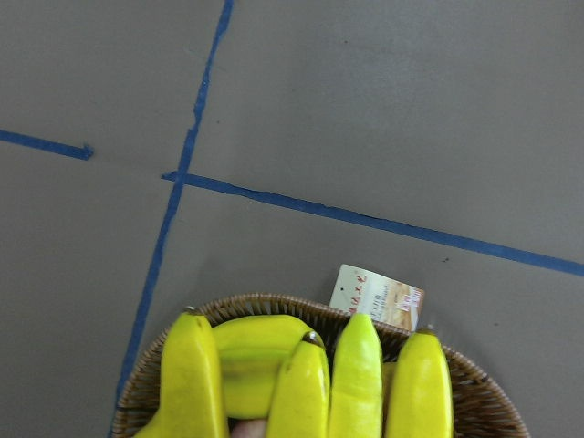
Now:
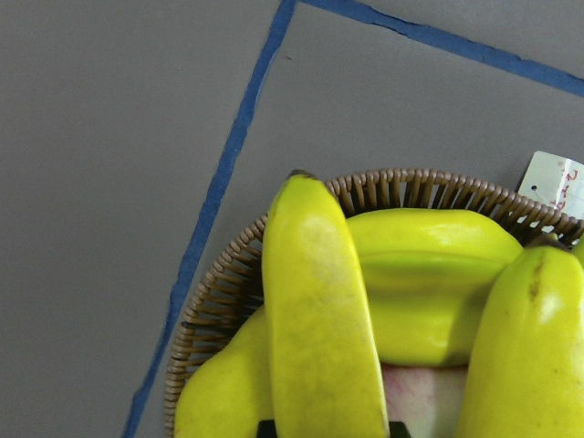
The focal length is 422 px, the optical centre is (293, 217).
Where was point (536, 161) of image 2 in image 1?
[342, 271]
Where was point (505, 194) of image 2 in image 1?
[304, 302]
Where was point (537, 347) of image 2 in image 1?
[290, 400]
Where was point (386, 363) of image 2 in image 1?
[237, 419]
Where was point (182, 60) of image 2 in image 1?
[113, 229]
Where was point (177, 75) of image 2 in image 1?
[111, 239]
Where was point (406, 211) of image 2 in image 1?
[250, 318]
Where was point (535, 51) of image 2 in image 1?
[333, 200]
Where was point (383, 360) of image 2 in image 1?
[234, 417]
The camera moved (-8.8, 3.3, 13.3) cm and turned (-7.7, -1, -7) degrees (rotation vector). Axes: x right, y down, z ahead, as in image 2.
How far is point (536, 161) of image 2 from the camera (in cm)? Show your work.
Same point in image 1: (342, 271)
Lens distortion: small
Corrected for the turn = (342, 271) rotated by (7.7, 1, 7) degrees = (346, 220)
Shift in x = 346 - 536 = -190 px
Pixels from centre = 346 - 293 = 53 px
Depth = (focal length × move right - pixels from centre × move ahead) / shift = (422 × (-8.8) - 53 × 13.3) / (-190) = (-3713.6 - 704.9) / (-190) = -4418.5 / (-190) = 23.3 cm
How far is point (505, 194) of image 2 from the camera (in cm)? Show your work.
Same point in image 1: (304, 302)
Lens distortion: small
Corrected for the turn = (304, 302) rotated by (7.7, 1, 7) degrees = (304, 245)
Shift in x = 304 - 505 = -201 px
Pixels from centre = 304 - 293 = 11 px
Depth = (focal length × move right - pixels from centre × move ahead) / shift = (422 × (-8.8) - 11 × 13.3) / (-201) = (-3713.6 - 146.3) / (-201) = -3859.9 / (-201) = 19.2 cm
